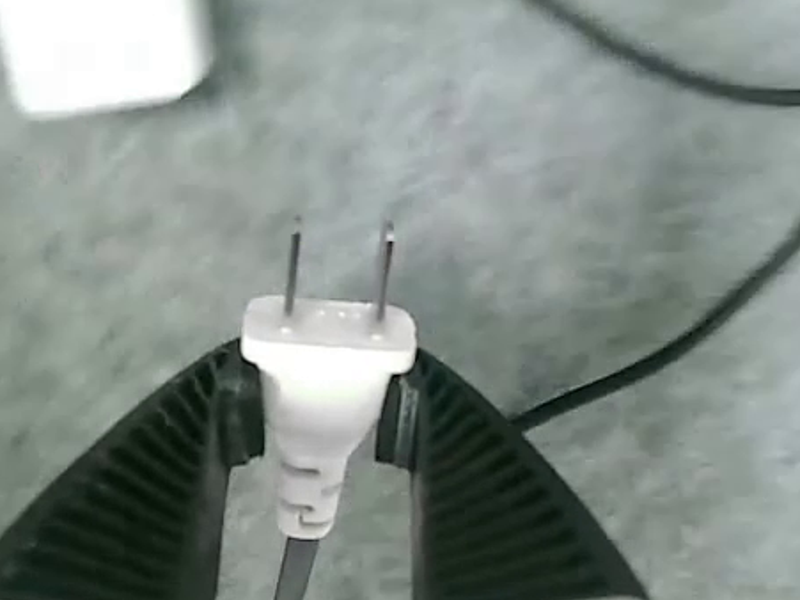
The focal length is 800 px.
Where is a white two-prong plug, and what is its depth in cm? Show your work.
Position in the image: (325, 355)
Endpoints: (263, 392), (412, 361)
Size in the image = √((412 - 263)² + (392 - 361)²) = 152 px
True size ≈ 2.3 cm
Depth = focal length · true size / size in the image = 800 · 2.3 / 152 = 12.1 cm
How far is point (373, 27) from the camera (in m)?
0.155
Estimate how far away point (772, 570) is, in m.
0.225
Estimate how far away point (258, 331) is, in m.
0.118
